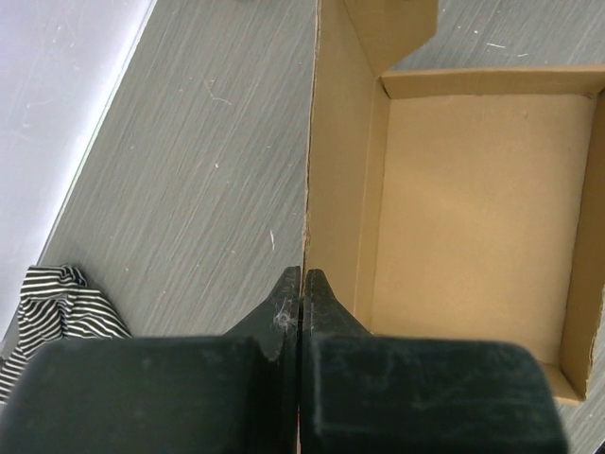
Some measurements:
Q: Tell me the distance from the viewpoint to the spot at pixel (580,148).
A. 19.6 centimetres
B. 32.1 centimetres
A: B
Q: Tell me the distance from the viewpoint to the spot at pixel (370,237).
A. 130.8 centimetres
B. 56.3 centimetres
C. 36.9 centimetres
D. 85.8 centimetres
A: C
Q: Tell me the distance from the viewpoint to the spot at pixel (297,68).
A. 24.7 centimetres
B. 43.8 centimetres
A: B
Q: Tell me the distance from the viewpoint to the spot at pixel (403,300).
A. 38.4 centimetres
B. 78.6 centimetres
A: A
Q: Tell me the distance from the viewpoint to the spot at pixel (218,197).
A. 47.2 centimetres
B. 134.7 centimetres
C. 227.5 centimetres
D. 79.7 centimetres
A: A
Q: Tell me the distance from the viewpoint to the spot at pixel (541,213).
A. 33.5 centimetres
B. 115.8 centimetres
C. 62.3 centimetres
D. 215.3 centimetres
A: A
